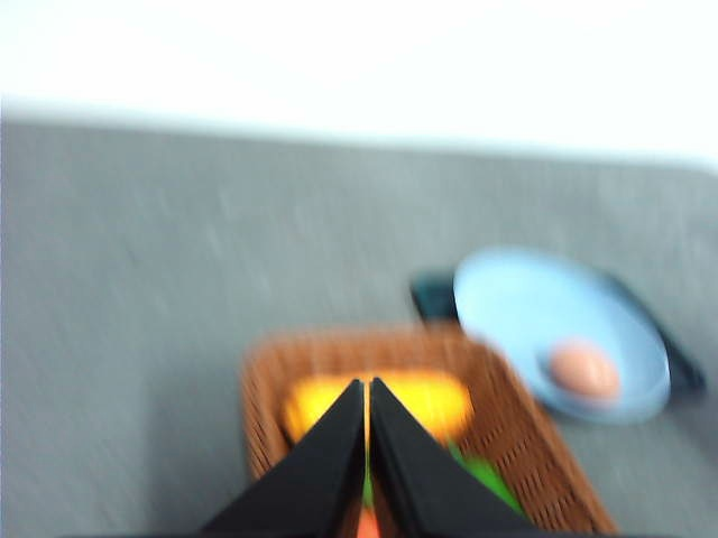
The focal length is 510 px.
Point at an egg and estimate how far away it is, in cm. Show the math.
Location: (583, 371)
Edge pixels: (576, 397), (594, 348)
Size in pixels = √((594 − 576)² + (397 − 348)²) = 52 px
Actual size ≈ 4.6 cm
Distance from the camera = focal length × actual size ÷ size in pixels = 510 × 4.6 ÷ 52 = 45.1 cm
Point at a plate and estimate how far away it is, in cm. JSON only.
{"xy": [527, 308], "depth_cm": 54.0}
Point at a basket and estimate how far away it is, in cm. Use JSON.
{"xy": [516, 450], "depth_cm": 35.1}
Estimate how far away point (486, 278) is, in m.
0.55
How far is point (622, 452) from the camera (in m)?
0.43
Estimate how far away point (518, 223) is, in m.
0.70
